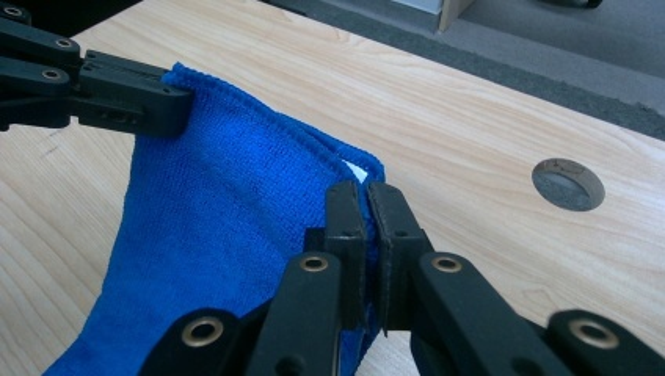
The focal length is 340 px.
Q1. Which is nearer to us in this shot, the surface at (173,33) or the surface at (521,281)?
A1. The surface at (521,281)

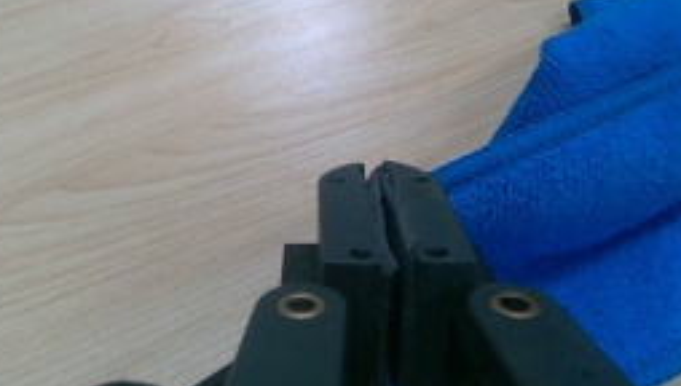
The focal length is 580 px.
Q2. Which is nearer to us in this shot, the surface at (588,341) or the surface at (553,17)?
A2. The surface at (588,341)

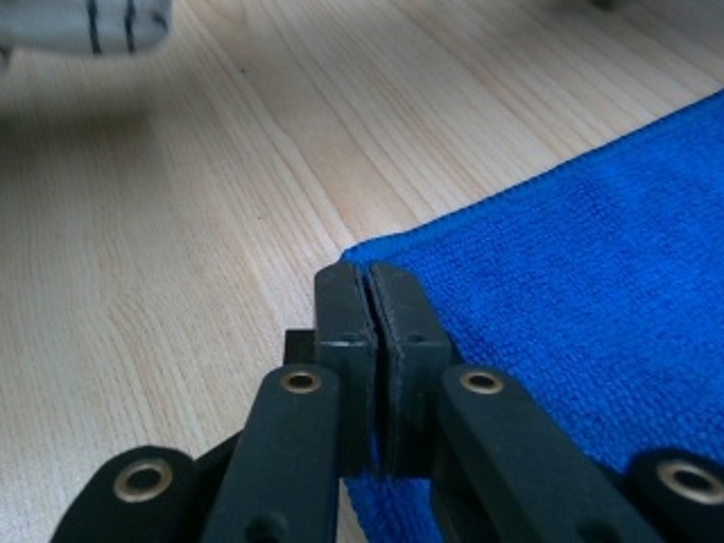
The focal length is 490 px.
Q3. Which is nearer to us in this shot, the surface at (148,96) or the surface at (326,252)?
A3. The surface at (326,252)

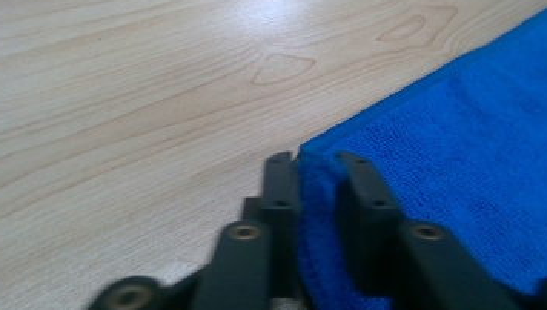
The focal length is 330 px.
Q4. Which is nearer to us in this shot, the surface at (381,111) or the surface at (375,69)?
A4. The surface at (381,111)

